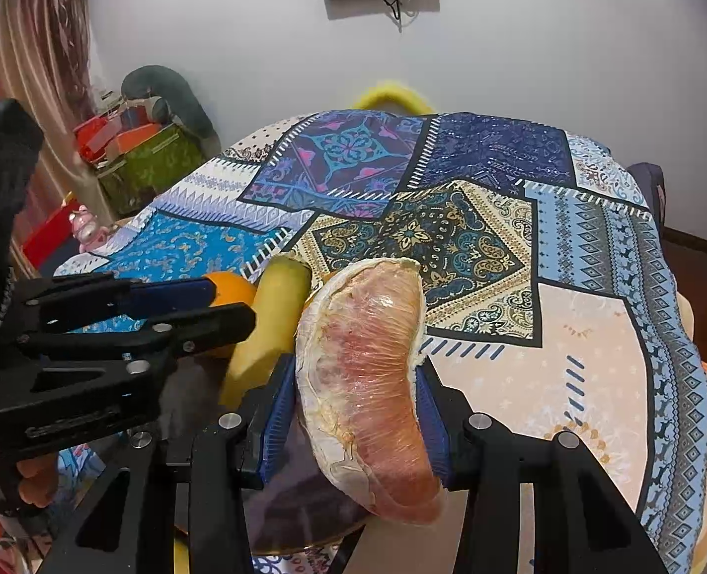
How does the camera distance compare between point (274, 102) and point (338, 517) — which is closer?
point (338, 517)

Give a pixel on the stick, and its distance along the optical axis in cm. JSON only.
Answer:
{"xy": [266, 326], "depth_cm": 18.1}

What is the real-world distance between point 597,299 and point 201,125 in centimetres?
159.6

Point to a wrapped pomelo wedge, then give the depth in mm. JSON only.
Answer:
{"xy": [368, 381], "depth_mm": 101}

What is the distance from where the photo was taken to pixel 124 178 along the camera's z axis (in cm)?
107.3

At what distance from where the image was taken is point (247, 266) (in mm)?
277

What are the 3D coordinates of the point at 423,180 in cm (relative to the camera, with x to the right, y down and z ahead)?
(8.2, -12.4, 34.0)

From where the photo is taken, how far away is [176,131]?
119.0 centimetres

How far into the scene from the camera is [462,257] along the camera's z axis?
256 mm

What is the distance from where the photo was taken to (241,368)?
164 millimetres

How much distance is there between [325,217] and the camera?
33.4 cm

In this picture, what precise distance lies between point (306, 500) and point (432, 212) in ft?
0.83

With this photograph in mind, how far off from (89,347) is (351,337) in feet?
0.30

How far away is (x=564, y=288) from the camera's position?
21.8 cm

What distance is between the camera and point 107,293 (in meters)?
0.12

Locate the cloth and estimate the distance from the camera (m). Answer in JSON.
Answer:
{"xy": [585, 357], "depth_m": 0.161}

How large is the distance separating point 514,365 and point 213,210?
1.256 ft

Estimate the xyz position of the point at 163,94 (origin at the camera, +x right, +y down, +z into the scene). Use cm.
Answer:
(-89.5, -91.3, 102.8)

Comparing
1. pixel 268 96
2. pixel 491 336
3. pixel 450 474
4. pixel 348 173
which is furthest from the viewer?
pixel 268 96

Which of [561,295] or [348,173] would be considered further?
[348,173]
